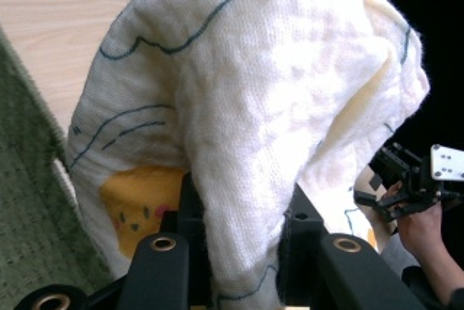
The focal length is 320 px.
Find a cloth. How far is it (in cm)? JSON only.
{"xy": [253, 93], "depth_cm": 6.9}
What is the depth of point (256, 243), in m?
0.073
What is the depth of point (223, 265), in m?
0.074
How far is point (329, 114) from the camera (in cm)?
8.0
